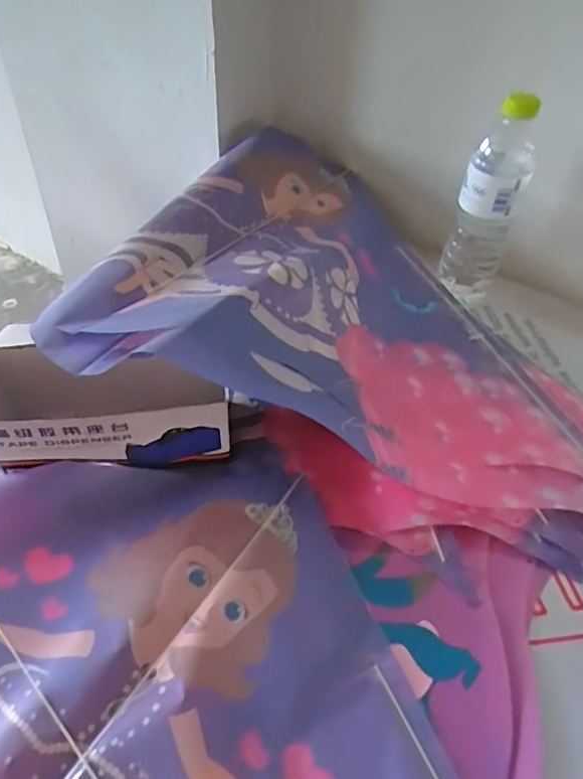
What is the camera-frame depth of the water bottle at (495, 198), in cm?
60.3
